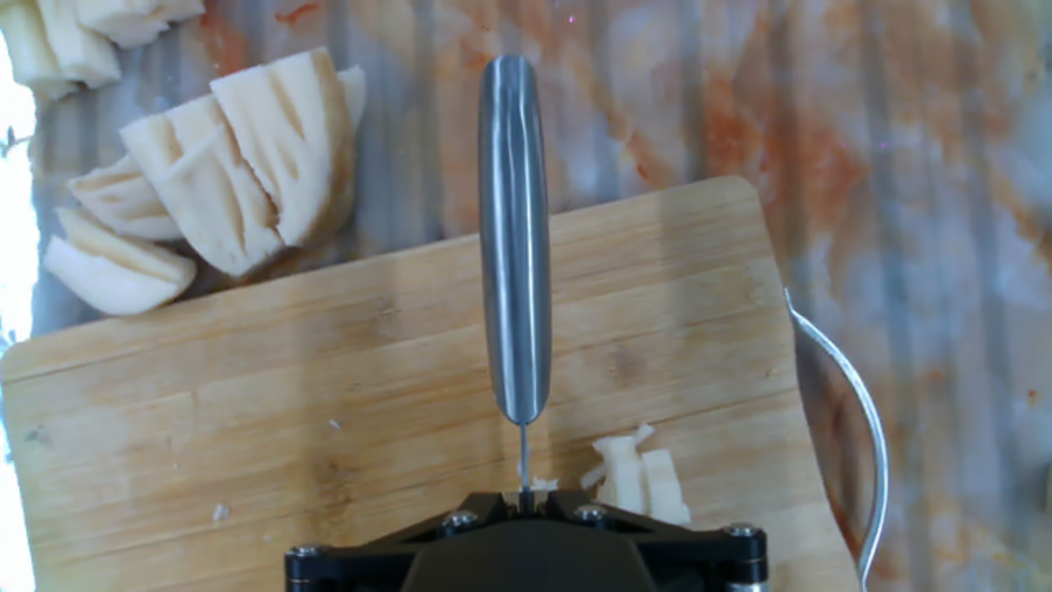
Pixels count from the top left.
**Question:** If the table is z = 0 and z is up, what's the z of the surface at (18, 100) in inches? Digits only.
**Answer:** 0

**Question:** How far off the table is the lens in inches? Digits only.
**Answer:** 13

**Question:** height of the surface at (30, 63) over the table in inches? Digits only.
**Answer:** 1

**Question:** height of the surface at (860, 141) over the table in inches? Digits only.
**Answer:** 0

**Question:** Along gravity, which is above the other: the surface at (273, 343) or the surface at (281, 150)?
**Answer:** surface at (281, 150)

